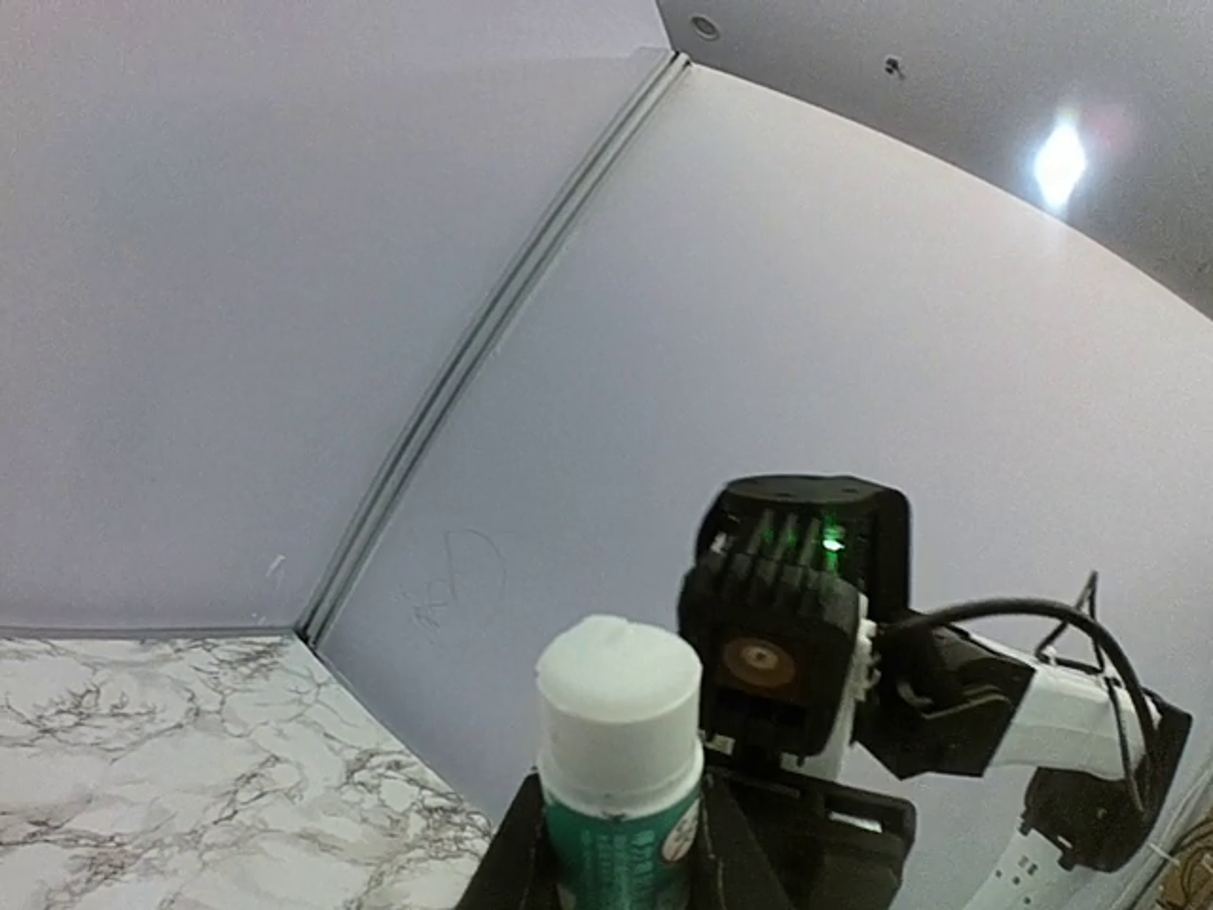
Tell me how wide the small white cap is.
1.7 cm
